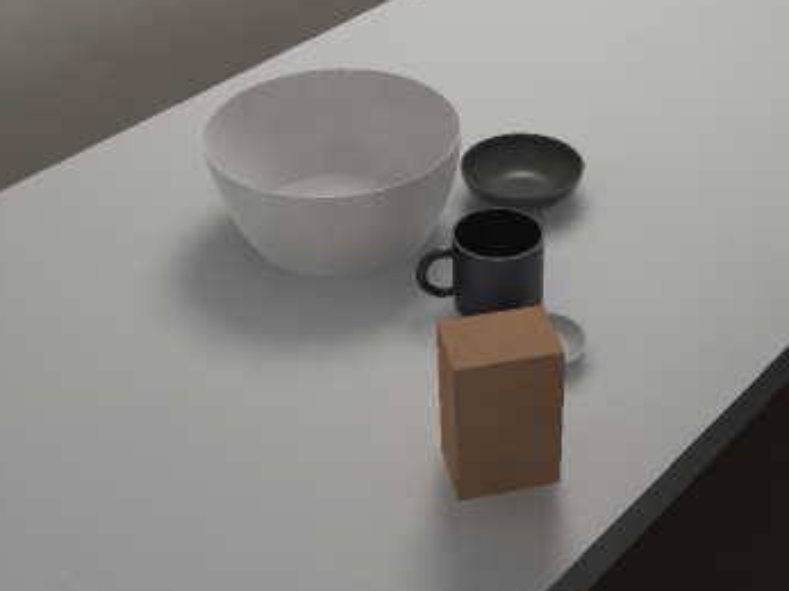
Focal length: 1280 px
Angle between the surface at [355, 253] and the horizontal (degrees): 69
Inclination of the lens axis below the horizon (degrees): 37
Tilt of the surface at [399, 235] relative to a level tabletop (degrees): 71
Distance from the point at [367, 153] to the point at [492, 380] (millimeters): 536
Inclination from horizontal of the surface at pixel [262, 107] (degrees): 82
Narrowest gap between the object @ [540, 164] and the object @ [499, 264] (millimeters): 80
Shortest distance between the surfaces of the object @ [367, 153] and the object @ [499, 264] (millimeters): 42
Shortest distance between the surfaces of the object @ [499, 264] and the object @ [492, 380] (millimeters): 154
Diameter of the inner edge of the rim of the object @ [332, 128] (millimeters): 257
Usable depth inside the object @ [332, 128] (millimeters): 112
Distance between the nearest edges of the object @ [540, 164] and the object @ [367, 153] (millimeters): 19
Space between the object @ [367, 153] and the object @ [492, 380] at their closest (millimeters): 238
